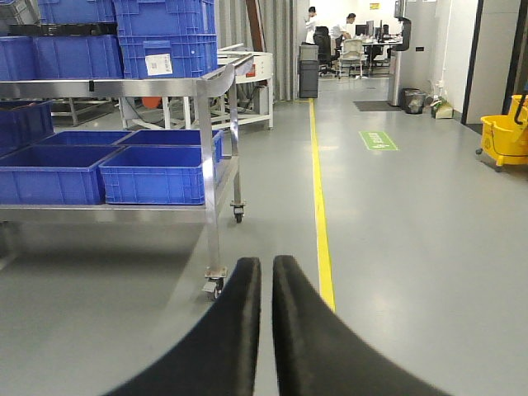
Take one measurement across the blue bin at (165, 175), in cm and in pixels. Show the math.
Real size ~ 40.1 cm
Edge pixels: (102, 175), (202, 175)
Size in the image = 202 - 102 = 100 px
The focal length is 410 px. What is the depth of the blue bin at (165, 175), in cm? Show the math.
Depth = focal length * real size / size in the image = 410 * 40.1 / 100 = 164.4 cm
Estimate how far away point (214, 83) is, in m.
1.45
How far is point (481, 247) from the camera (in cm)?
205.2
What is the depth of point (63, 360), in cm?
138.3
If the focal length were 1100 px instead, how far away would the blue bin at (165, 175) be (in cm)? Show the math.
Depth = focal length * real size / size in the image = 1100 * 40.1 / 100 = 441.1 cm
